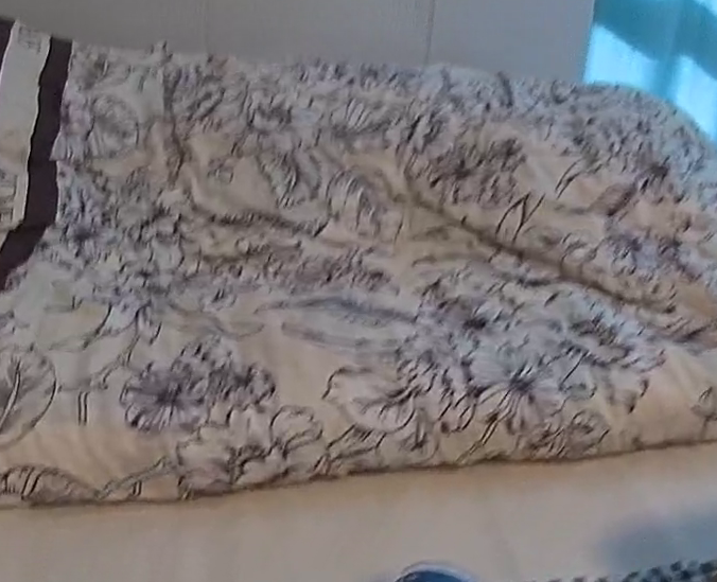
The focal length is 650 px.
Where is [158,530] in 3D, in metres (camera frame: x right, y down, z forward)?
(-0.141, 0.166, 0.421)

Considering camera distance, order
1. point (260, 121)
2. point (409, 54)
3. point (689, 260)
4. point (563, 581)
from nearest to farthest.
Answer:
point (563, 581) → point (689, 260) → point (260, 121) → point (409, 54)

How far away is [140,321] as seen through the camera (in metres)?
0.539

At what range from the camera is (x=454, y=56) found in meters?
1.147

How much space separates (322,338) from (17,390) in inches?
9.42

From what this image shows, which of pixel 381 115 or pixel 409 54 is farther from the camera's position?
pixel 409 54

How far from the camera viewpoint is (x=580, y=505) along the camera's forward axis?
1.548 ft

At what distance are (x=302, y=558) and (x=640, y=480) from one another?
291mm

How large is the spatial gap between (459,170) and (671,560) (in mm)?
458

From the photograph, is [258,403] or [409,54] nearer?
[258,403]

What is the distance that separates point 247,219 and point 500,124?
12.12 inches

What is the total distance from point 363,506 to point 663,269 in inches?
15.58

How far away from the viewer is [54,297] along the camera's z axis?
54.6 cm

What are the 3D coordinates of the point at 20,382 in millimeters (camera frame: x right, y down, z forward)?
(-257, 62, 449)

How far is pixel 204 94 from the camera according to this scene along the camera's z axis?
2.620ft

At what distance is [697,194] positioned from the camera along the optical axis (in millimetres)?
712

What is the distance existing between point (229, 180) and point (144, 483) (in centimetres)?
37.5

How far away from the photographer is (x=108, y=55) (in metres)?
0.810

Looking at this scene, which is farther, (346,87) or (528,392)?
(346,87)

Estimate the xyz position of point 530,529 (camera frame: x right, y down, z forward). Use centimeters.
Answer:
(13.0, 17.0, 44.6)

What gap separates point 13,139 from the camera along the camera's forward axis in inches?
25.98

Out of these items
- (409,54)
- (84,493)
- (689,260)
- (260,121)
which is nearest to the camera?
(84,493)

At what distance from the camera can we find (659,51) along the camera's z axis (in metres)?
1.268
